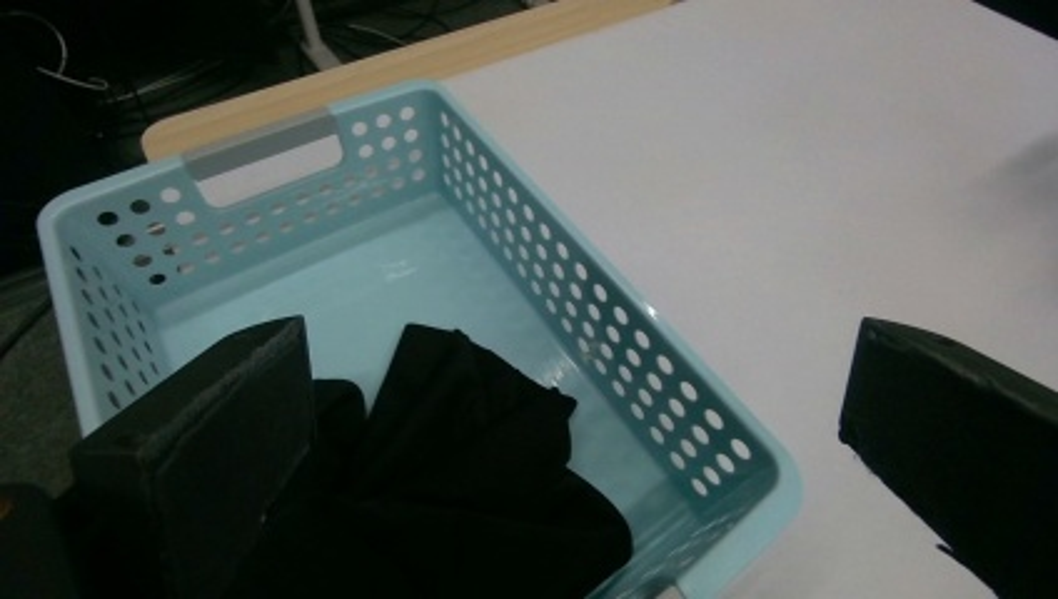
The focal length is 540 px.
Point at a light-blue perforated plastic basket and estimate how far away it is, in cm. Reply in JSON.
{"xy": [363, 218], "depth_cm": 36.3}
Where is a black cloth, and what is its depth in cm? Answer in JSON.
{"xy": [452, 512], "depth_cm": 21.8}
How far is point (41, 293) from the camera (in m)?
1.111
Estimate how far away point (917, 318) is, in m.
0.349
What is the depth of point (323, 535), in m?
0.224
